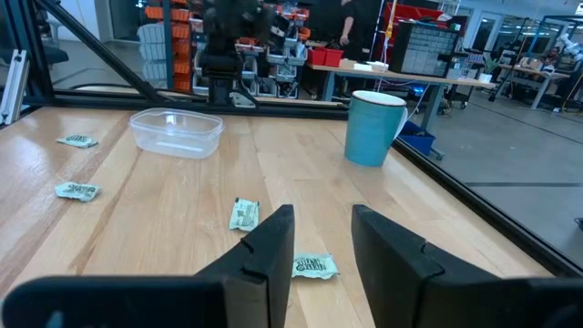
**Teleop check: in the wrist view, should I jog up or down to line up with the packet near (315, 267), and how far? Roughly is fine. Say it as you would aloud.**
Down: fifteen centimetres.

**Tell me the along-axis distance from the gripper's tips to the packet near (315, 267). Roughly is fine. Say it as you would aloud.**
Fifteen centimetres.

